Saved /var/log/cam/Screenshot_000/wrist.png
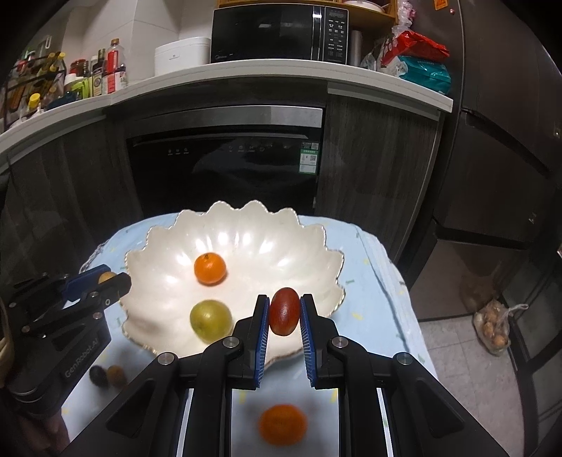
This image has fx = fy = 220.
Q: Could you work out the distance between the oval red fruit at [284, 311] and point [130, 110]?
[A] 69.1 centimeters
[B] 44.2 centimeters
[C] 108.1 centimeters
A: [A] 69.1 centimeters
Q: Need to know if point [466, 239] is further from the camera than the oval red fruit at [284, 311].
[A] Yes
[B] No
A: [A] Yes
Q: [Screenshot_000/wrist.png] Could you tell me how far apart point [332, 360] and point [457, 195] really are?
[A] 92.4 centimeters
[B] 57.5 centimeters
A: [B] 57.5 centimeters
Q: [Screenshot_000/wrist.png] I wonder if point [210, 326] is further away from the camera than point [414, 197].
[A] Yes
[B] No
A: [B] No
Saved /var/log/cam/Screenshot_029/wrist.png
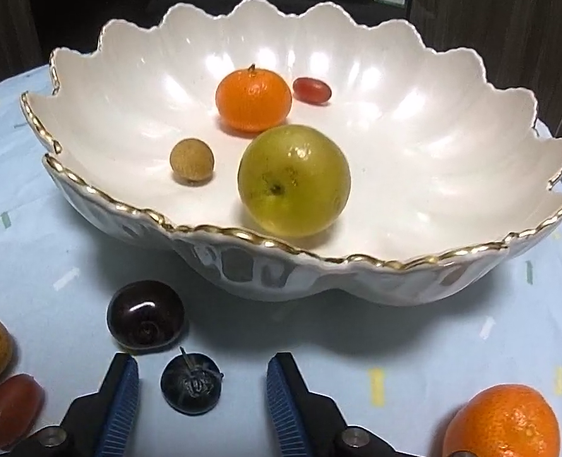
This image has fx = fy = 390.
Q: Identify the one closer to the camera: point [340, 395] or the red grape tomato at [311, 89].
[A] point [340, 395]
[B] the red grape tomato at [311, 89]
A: [A] point [340, 395]
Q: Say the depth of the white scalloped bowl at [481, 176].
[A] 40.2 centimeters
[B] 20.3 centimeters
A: [B] 20.3 centimeters
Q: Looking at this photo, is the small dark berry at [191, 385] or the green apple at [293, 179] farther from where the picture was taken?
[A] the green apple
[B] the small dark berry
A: [A] the green apple
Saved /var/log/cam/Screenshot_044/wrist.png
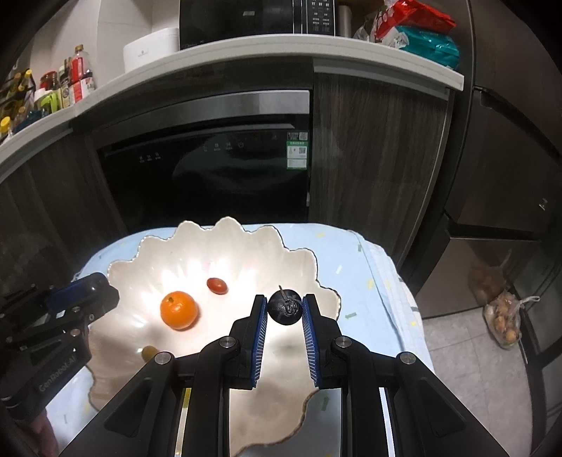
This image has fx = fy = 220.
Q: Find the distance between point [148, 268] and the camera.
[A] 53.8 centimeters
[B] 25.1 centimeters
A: [B] 25.1 centimeters
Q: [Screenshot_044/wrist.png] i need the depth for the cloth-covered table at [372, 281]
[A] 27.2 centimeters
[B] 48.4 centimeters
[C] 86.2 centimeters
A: [A] 27.2 centimeters
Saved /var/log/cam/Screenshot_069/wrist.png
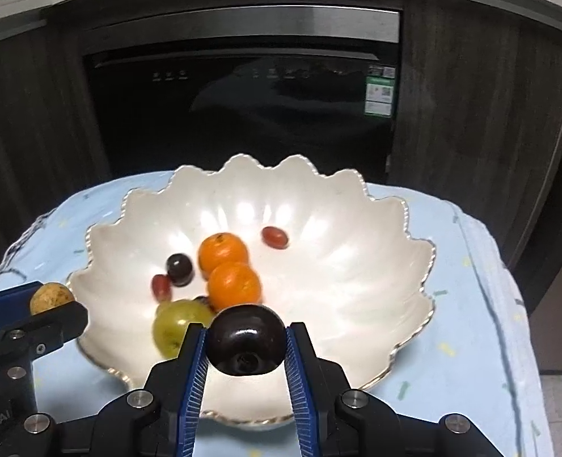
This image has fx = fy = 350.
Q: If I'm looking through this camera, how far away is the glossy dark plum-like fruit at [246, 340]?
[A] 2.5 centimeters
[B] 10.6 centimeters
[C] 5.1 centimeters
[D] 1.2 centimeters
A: [B] 10.6 centimeters
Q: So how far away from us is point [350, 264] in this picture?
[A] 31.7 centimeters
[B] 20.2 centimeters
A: [A] 31.7 centimeters
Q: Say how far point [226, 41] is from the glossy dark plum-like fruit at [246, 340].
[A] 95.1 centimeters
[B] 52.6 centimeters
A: [B] 52.6 centimeters
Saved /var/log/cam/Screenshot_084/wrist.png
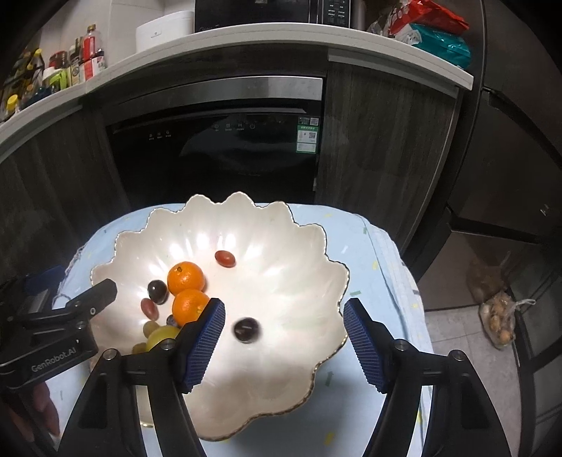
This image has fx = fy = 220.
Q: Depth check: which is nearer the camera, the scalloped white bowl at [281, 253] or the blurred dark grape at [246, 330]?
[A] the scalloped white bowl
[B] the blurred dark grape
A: [B] the blurred dark grape
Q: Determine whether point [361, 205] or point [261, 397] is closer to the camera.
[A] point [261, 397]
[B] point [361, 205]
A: [A] point [261, 397]
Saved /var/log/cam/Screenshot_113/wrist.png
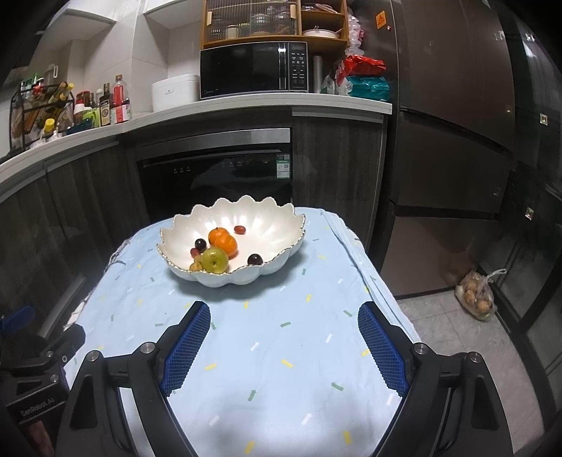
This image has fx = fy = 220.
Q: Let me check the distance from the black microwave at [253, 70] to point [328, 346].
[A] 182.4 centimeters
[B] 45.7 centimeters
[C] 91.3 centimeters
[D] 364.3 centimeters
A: [C] 91.3 centimeters
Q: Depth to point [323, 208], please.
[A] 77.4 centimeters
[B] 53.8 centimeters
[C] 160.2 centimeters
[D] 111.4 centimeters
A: [A] 77.4 centimeters
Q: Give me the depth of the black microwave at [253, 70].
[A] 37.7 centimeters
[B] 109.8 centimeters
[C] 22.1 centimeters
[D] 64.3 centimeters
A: [D] 64.3 centimeters
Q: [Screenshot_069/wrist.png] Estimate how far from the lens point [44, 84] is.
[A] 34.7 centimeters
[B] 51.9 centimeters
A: [B] 51.9 centimeters
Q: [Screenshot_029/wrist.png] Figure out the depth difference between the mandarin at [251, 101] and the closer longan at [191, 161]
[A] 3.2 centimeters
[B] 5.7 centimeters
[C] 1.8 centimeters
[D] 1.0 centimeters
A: [A] 3.2 centimeters
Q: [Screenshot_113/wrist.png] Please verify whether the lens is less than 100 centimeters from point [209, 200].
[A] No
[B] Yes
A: [B] Yes
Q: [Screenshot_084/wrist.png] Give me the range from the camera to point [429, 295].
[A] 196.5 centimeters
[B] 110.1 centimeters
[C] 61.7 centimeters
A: [C] 61.7 centimeters
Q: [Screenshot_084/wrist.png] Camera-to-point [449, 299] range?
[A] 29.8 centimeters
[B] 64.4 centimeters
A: [B] 64.4 centimeters
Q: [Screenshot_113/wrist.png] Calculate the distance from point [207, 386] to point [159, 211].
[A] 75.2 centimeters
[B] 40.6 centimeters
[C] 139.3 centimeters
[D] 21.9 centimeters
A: [A] 75.2 centimeters
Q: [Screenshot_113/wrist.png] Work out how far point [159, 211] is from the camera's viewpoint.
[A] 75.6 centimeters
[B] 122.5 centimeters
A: [A] 75.6 centimeters
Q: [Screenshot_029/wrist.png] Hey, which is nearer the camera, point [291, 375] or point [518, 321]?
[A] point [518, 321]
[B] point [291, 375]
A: [B] point [291, 375]
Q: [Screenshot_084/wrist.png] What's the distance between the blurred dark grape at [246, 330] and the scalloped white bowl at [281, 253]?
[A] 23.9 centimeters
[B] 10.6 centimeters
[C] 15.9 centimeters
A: [B] 10.6 centimeters
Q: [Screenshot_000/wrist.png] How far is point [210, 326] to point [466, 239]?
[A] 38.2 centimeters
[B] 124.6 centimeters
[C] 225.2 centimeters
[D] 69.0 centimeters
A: [D] 69.0 centimeters
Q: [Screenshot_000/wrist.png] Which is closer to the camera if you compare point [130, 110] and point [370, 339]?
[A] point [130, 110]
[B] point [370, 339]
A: [B] point [370, 339]
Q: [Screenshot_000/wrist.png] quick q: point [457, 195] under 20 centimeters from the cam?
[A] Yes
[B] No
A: [B] No
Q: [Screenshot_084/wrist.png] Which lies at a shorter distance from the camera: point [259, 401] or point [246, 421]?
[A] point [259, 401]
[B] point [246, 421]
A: [B] point [246, 421]
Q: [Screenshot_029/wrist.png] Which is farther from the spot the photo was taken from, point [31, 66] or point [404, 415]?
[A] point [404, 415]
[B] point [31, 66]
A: [B] point [31, 66]
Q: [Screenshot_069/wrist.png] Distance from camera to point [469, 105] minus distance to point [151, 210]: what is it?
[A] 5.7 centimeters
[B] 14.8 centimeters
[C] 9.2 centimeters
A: [B] 14.8 centimeters
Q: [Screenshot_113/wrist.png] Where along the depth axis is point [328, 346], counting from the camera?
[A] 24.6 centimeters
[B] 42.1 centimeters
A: [A] 24.6 centimeters
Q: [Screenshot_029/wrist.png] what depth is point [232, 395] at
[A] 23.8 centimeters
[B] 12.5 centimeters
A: [B] 12.5 centimeters
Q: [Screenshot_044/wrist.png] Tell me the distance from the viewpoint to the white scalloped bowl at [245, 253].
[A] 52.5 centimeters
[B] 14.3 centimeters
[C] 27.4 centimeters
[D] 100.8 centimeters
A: [C] 27.4 centimeters
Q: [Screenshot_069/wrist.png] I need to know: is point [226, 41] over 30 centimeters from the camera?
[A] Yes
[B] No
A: [A] Yes
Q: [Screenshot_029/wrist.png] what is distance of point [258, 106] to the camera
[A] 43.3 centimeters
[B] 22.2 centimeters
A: [B] 22.2 centimeters
